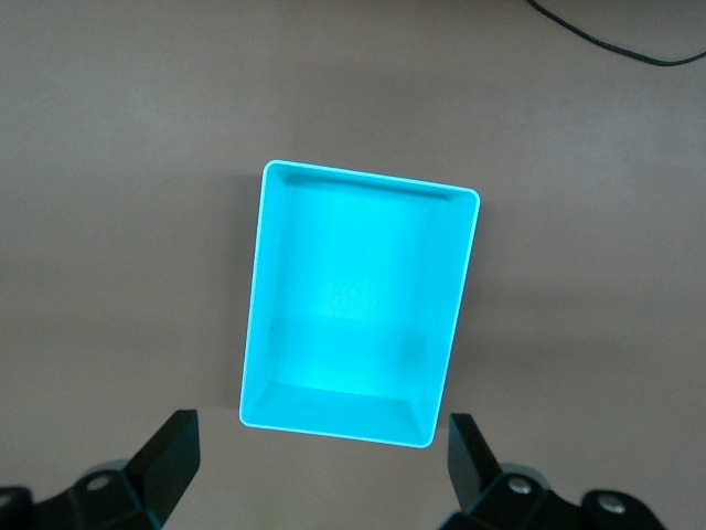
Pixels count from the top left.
how far should the hand go to the side and up or down to be in front of the turquoise bin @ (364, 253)
(in mm)
Answer: right: 27, up: 30
What's the distance to the turquoise bin from the camera position (mm)? Leave out the unit.
Answer: 572
